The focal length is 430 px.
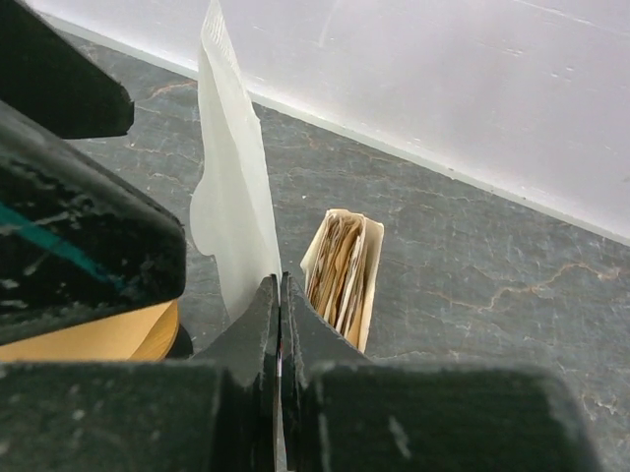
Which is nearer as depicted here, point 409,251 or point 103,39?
point 409,251

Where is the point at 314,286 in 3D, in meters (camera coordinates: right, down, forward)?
(-0.001, 0.045, 0.381)

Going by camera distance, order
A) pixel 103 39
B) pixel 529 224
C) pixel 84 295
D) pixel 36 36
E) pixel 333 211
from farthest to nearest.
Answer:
pixel 103 39 > pixel 529 224 > pixel 333 211 > pixel 36 36 > pixel 84 295

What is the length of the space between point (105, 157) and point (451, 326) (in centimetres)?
50.2

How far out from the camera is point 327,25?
53.2cm

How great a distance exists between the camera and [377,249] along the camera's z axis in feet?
1.301

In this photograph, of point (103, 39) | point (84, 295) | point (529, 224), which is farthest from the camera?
point (103, 39)

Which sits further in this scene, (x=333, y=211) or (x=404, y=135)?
(x=404, y=135)

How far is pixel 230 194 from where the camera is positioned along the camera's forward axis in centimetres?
13.2

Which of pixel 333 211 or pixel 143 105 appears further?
pixel 143 105

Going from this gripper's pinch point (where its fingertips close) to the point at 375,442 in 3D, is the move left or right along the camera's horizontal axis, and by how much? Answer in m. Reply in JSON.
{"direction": "right", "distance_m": 0.016}

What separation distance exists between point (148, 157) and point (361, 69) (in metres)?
0.313

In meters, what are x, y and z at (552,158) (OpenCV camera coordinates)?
(0.302, -0.098, 0.561)

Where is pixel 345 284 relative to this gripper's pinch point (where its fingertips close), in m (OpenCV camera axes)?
(0.039, 0.027, 0.241)

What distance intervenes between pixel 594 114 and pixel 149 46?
624mm

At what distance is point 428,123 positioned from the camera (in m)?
0.592

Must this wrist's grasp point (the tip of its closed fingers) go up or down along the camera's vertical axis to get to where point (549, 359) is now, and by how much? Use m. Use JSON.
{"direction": "down", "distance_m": 0.125}

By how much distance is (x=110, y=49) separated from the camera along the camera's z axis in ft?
2.183

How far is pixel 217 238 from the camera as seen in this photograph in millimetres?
134

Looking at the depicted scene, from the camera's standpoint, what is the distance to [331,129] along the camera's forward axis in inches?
24.94

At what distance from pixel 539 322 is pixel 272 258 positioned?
1.604 feet

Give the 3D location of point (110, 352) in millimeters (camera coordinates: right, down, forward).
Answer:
(-127, 73, 255)

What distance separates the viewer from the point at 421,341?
1.636ft

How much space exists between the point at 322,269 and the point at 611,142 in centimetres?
38.4

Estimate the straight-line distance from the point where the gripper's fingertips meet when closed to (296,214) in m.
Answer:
0.412

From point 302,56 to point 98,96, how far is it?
0.513 m

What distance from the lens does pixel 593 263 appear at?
57.5 cm
